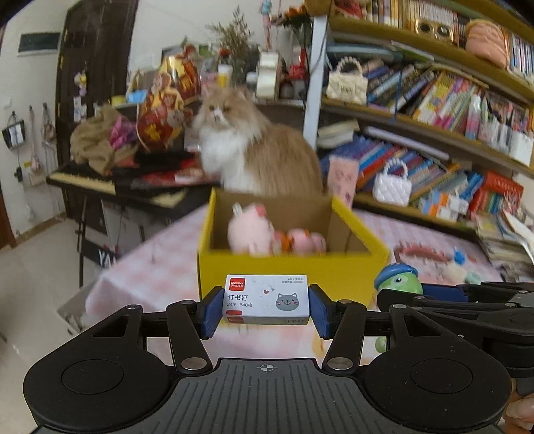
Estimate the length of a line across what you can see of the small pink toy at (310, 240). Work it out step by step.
True size ≈ 7.0 cm
Endpoints: (289, 242), (325, 240)
Size in pixels = √((325 − 289)² + (242 − 240)²) = 36 px
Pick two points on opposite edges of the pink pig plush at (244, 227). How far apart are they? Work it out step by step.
True size ≈ 6.9 cm
Endpoints: (228, 226), (274, 231)
Size in pixels = √((274 − 228)² + (231 − 226)²) = 46 px
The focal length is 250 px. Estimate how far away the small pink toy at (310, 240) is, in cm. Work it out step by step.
Depth = focal length × true size ÷ size in pixels = 250 × 7.0 ÷ 36 = 48.6 cm
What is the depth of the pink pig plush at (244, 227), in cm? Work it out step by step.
Depth = focal length × true size ÷ size in pixels = 250 × 6.9 ÷ 46 = 37.5 cm
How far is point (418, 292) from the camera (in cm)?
16.7
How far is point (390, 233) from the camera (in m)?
0.635
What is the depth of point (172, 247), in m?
0.467
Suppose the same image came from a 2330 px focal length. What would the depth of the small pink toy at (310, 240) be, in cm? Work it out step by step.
Depth = focal length × true size ÷ size in pixels = 2330 × 7.0 ÷ 36 = 453.1 cm
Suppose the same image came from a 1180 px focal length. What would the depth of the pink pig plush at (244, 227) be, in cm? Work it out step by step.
Depth = focal length × true size ÷ size in pixels = 1180 × 6.9 ÷ 46 = 177.0 cm
